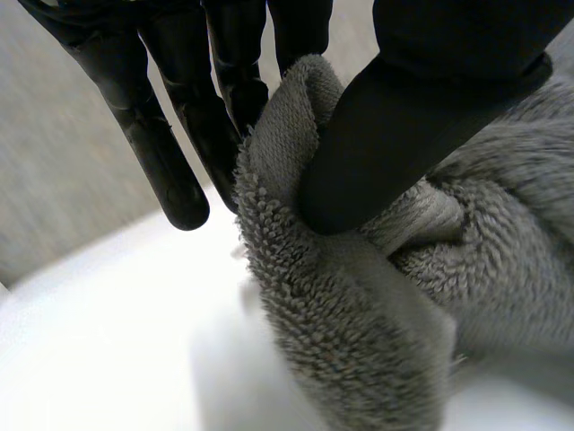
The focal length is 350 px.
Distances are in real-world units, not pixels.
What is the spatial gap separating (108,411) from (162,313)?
0.102 meters

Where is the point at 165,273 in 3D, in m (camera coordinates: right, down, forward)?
(-0.145, 0.065, 0.417)

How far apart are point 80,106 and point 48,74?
0.063 m

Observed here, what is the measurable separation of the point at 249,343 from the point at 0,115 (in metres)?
0.593

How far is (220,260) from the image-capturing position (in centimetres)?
39.7

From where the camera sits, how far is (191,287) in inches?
14.38

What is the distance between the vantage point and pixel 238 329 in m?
0.277

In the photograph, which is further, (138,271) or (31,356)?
(138,271)

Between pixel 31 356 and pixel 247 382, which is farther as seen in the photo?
pixel 31 356

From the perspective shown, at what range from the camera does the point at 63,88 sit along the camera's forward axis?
1.920 feet

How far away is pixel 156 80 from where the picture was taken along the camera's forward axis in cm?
63.1

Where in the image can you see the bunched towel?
(376, 296)

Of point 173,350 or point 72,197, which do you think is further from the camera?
point 72,197

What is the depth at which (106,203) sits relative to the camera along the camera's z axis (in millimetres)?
657

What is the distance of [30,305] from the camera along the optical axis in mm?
496

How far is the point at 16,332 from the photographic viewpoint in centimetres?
43.1

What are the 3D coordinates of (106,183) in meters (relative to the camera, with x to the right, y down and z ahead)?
(-0.336, -0.064, 0.648)

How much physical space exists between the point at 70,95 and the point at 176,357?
53.0 centimetres
